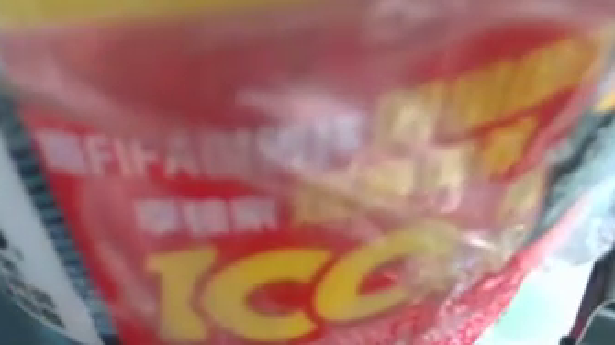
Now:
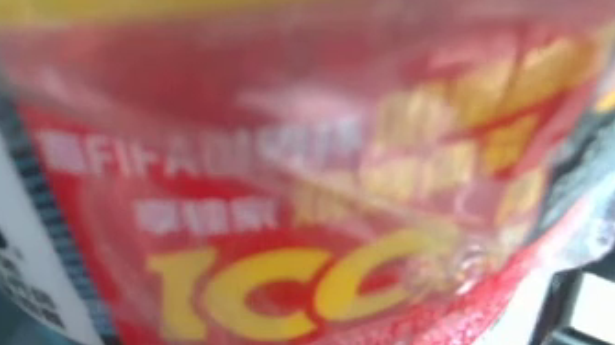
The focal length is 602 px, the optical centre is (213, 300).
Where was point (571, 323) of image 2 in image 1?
out of view
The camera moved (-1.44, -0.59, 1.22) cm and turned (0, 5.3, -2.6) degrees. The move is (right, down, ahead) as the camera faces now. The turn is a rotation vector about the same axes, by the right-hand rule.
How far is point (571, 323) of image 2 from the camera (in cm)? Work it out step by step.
In image 1: out of view, so can't triangulate
Depth: about 42.1 cm
